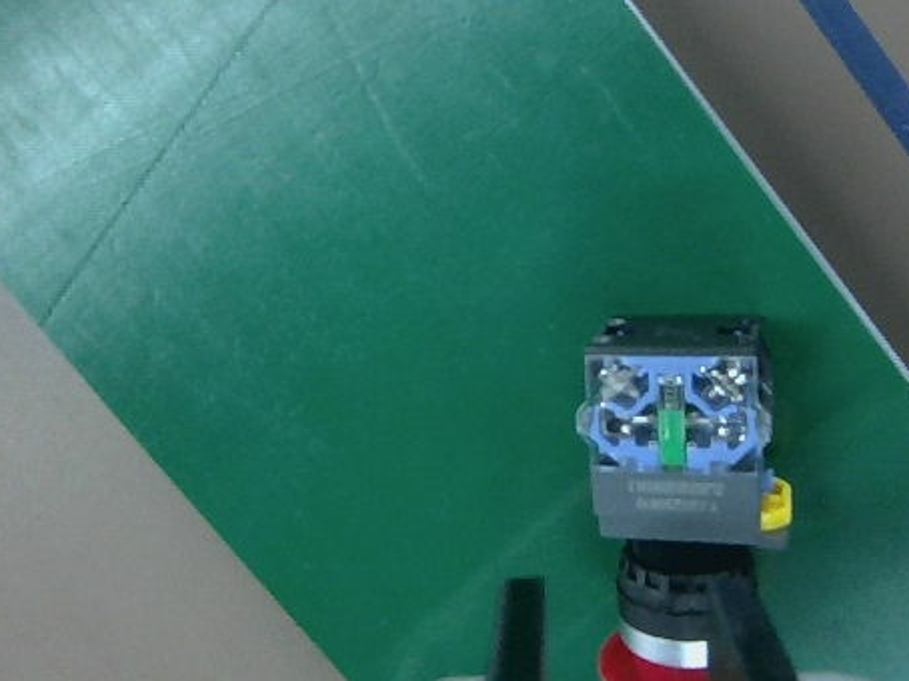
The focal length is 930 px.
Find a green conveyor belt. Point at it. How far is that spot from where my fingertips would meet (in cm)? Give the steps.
Where the fingertips would meet: pixel (625, 635), depth ~ 16.0 cm
Green conveyor belt: pixel (293, 109), depth ~ 19.8 cm
Ahead = object depth - fingertip depth = 19.8 - 16.0 = 3.8 cm
Right of the fingertips ~ -6.8 cm
Down from the fingertips ~ -9.8 cm
Total distance = sqrt(ahead**2 + right**2 + down**2) = sqrt(3.8**2 + (-6.8)**2 + (-9.8)**2) = 12.5 cm
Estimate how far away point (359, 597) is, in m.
0.220
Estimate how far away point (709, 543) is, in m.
0.185
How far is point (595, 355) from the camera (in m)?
0.183
